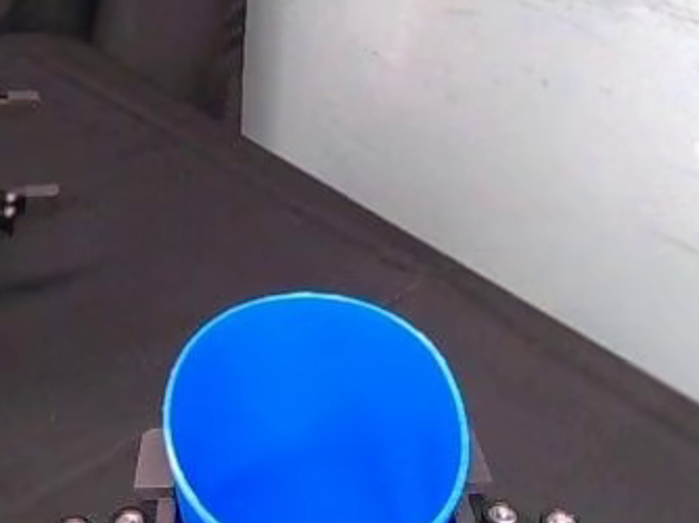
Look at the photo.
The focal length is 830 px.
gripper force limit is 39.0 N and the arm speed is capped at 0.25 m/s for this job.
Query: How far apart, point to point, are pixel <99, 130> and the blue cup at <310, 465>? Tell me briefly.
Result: About 22 in apart.
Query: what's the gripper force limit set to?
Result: the gripper force limit is 39.0 N.
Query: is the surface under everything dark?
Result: yes, the surface is dark.
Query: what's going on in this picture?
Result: a gripper seems to be holding a round, open blue cup over a dark cloth-like surface, with a pale panel on the right and some metal parts at the left edge.
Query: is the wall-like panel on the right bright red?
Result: no, the panel on the right is whitish grey.
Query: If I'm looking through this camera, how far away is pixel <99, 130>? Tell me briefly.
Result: Depth: 28 in.
